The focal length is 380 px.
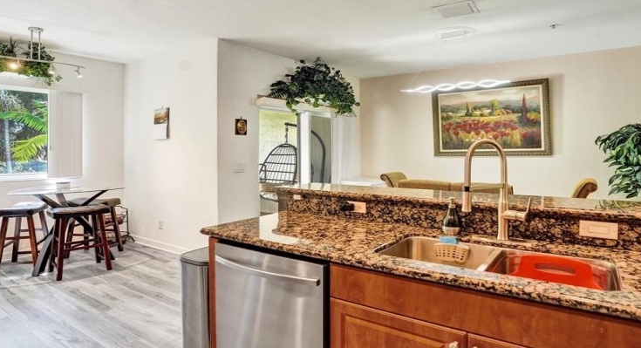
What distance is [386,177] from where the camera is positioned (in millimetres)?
4543

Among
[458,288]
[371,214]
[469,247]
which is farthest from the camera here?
[371,214]

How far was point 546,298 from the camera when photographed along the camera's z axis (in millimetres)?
1095

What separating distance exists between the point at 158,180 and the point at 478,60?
4.49m

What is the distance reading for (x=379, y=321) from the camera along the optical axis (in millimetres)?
1414

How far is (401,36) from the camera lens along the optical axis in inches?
155

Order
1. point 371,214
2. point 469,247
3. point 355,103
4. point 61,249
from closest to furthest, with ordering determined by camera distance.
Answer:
point 469,247, point 371,214, point 61,249, point 355,103

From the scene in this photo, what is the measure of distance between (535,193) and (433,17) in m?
3.01

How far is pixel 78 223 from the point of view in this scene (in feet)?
14.2

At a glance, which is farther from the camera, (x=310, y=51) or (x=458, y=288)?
(x=310, y=51)

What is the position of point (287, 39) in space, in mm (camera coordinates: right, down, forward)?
(-362, -1468, 4051)

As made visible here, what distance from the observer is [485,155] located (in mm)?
5256

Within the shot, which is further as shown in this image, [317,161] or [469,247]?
[317,161]

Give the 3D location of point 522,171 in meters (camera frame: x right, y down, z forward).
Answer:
(2.67, -0.04, 5.04)

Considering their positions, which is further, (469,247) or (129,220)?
(129,220)

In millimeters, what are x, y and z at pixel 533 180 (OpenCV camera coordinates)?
(2773, 83, 4987)

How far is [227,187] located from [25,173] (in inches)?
99.9

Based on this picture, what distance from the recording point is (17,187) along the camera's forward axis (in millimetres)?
4342

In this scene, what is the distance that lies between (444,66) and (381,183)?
1.96m

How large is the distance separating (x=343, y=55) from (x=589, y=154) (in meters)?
3.25

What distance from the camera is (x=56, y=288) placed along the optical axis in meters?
3.41

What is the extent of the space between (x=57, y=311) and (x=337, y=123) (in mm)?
4280

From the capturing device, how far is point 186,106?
440 cm
